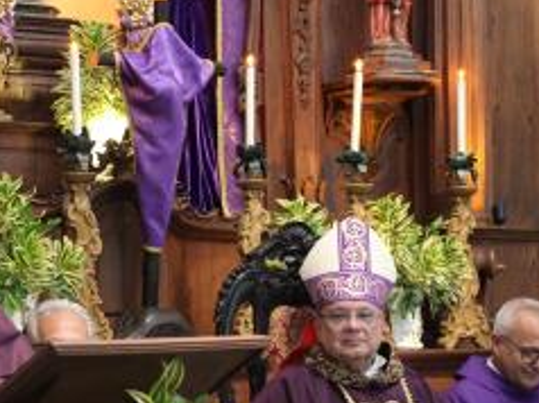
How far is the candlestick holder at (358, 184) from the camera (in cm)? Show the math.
Edges: (351, 148), (363, 219)
Real size ≈ 29.2 cm
Size in the image = √((363 − 351)² + (219 − 148)²) = 72 px
Focal length ≈ 1840 px
Depth = focal length × real size ÷ size in the image = 1840 × 29.2 ÷ 72 = 746.2 cm
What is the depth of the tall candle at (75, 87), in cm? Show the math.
Edges: (73, 40), (77, 135)
Real size ≈ 32.8 cm
Size in the image = √((77 − 73)² + (135 − 40)²) = 95 px
Depth = focal length × real size ÷ size in the image = 1840 × 32.8 ÷ 95 = 635.3 cm
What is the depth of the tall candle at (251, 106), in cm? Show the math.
Edges: (250, 53), (251, 147)
Real size ≈ 35.5 cm
Size in the image = √((251 − 250)² + (147 − 53)²) = 94 px
Depth = focal length × real size ÷ size in the image = 1840 × 35.5 ÷ 94 = 694.9 cm
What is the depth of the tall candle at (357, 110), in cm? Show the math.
Edges: (359, 57), (355, 152)
Real size ≈ 37.7 cm
Size in the image = √((359 − 355)² + (152 − 57)²) = 95 px
Depth = focal length × real size ÷ size in the image = 1840 × 37.7 ÷ 95 = 730.2 cm
